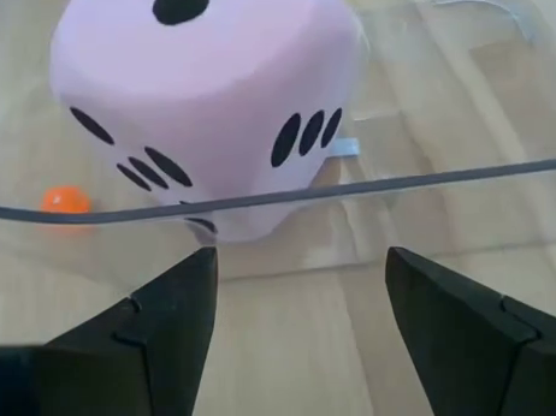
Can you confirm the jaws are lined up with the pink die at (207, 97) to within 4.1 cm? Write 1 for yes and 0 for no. 0
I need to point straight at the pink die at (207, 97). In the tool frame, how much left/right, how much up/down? 2.8 cm left, 4.4 cm up
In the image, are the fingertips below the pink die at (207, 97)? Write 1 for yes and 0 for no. 1
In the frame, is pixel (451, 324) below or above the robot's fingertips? below
